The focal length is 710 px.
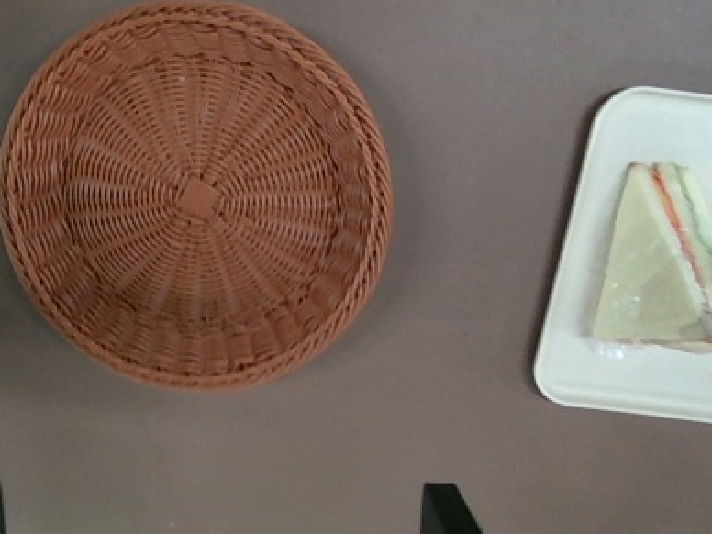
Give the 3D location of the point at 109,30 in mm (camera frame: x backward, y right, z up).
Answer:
(-475, -170, 164)

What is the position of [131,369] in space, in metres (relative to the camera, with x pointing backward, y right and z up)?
(-0.546, -0.177, -0.081)

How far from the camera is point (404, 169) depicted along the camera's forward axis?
1.879 feet

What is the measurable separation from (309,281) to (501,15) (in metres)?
0.248

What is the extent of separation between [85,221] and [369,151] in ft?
0.771

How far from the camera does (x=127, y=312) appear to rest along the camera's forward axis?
22.35 inches

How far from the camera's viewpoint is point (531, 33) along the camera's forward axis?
1.805 ft

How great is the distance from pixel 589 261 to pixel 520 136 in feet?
0.390

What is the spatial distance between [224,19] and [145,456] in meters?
0.388

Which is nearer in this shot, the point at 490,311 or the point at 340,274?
the point at 340,274

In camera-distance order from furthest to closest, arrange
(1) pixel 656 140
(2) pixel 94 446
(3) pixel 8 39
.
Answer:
(2) pixel 94 446, (1) pixel 656 140, (3) pixel 8 39

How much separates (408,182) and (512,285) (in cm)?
12.4

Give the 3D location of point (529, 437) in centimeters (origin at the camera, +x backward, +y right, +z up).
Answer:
(-64.9, 15.1, -15.1)

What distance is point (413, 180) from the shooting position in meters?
0.576

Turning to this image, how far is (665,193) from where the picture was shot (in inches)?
22.82

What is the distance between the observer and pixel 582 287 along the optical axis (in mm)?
609

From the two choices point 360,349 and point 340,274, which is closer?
point 340,274

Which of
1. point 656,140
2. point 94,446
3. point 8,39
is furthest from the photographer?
point 94,446

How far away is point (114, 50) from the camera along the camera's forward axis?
1.627 feet

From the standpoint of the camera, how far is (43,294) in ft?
1.729

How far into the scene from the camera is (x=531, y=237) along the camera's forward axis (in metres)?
0.597

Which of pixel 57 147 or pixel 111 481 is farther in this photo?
pixel 111 481

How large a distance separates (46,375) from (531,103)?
0.464 meters
